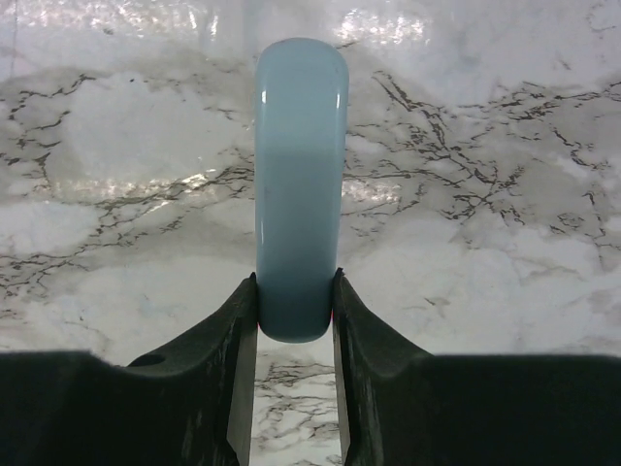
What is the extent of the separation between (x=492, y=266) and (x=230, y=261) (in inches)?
5.05

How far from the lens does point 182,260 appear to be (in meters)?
0.176

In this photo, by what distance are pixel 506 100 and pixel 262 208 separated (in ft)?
0.355

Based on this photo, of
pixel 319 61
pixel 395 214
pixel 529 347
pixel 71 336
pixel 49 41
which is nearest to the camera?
pixel 319 61

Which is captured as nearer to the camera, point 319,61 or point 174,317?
point 319,61

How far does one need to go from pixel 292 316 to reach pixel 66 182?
4.28 inches

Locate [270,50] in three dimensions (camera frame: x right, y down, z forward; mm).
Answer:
(-13, -54, 112)

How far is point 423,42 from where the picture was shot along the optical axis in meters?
0.140

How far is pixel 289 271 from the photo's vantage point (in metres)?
0.130

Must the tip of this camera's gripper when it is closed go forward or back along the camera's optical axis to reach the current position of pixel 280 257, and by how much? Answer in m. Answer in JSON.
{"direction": "back", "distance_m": 0.021}

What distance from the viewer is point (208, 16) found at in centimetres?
13.2

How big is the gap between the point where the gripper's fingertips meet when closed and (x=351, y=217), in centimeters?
4.2

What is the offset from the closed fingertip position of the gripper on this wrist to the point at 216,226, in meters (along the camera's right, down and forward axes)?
(-0.037, -0.023, 0.020)

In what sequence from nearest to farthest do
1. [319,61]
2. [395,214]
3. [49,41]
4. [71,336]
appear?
[319,61]
[49,41]
[395,214]
[71,336]

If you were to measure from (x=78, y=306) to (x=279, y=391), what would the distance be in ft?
0.381

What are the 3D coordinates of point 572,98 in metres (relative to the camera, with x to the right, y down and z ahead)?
(0.105, -0.055, 0.153)

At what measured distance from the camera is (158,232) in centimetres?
16.9

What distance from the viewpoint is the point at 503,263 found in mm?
188

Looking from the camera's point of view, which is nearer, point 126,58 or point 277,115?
point 277,115

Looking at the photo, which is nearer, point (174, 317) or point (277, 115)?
point (277, 115)

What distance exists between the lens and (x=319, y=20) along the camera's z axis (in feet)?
0.441

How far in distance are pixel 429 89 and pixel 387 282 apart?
91 mm

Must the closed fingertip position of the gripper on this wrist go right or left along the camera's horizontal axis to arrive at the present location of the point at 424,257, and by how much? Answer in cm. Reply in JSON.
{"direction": "right", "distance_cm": 6.0}

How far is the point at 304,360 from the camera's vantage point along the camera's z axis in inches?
8.27

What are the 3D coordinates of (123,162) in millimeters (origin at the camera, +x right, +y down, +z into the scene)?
(-77, -29, 153)

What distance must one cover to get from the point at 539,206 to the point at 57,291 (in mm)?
230

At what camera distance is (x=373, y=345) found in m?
0.082
